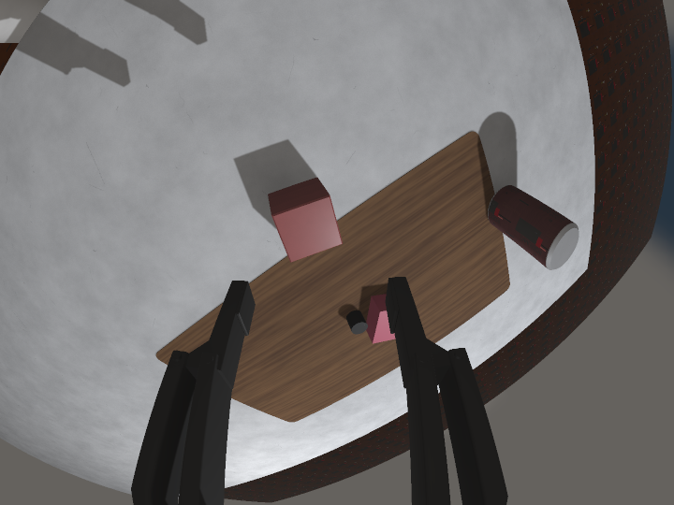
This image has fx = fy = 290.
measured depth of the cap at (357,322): 37.9 centimetres
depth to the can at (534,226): 29.0 centimetres
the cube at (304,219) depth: 24.6 centimetres
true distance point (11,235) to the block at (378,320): 49.4 centimetres
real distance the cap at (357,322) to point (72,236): 36.8 centimetres
